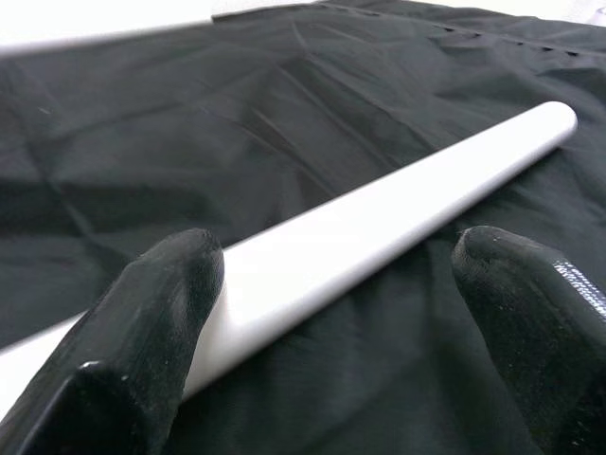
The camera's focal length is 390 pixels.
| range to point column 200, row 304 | 8 cm |
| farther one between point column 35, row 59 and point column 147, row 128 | point column 35, row 59 |
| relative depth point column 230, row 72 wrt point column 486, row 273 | 25 cm |
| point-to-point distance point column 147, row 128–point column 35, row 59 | 27 cm |
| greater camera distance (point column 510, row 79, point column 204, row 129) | point column 510, row 79 |
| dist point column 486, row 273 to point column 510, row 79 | 30 cm |
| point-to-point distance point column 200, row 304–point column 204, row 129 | 18 cm |
